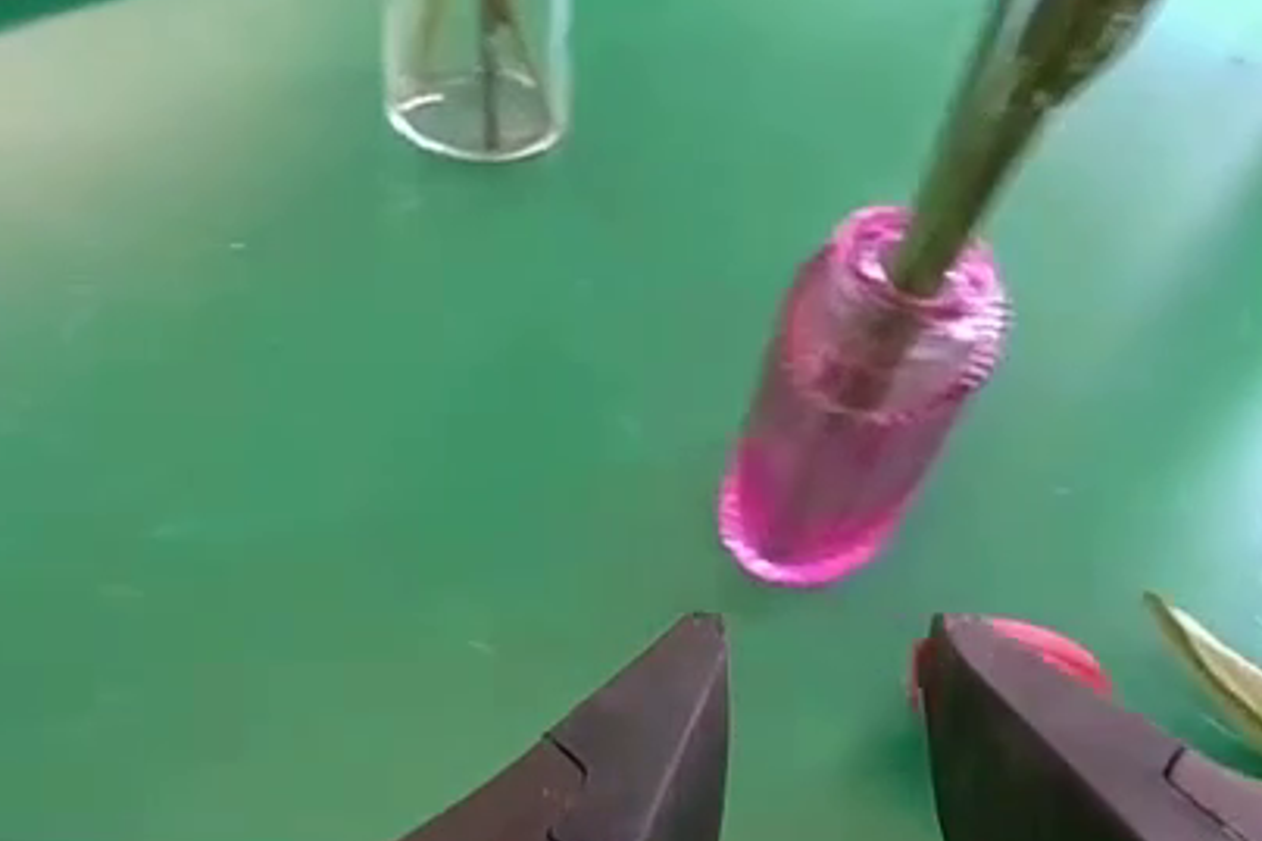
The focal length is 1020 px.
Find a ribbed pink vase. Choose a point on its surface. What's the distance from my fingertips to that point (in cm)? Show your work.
Where the fingertips would meet: at (796, 662), depth ≈ 11.0 cm
Ribbed pink vase: at (857, 407), depth ≈ 21.9 cm
Ahead = object depth - fingertip depth = 21.9 - 11.0 = 10.9 cm
Right of the fingertips ≈ 2.3 cm
Down from the fingertips ≈ -3.6 cm
Distance = √(ahead² + right² + down²) = √(10.9² + 2.3² + (-3.6)²) = 11.7 cm
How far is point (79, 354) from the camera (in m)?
0.262
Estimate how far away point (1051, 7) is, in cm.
17.2
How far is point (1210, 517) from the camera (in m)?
0.307
